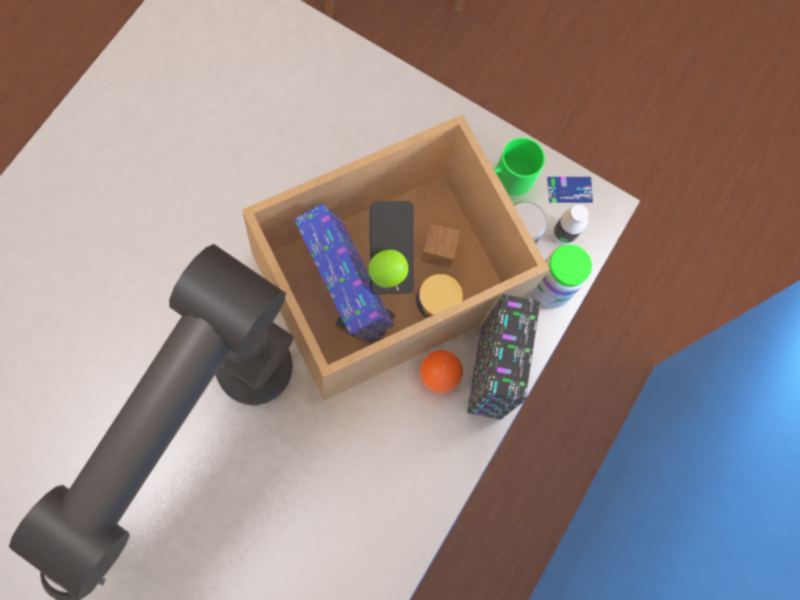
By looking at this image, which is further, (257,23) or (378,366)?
(257,23)

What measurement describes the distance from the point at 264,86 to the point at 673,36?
150.1 centimetres

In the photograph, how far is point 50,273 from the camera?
165.3 centimetres

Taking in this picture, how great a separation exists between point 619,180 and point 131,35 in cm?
141.9

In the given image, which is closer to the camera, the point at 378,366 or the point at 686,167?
the point at 378,366

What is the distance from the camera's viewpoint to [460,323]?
1.565m

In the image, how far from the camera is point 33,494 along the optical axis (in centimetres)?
155.1

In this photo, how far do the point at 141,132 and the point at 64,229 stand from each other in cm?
23.0

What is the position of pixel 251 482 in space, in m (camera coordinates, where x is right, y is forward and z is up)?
(-0.252, 1.584, -0.309)

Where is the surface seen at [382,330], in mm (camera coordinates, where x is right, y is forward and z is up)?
(-30, 1617, -53)

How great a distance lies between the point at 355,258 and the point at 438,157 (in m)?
0.245

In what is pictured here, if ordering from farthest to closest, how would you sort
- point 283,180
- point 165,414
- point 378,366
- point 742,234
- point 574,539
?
point 742,234
point 574,539
point 283,180
point 378,366
point 165,414

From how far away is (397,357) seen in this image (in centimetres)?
157.8

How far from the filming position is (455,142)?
1611 mm

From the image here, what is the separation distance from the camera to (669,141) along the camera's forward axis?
2674mm

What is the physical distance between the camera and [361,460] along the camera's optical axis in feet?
5.277

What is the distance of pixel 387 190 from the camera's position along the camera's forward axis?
1685 millimetres

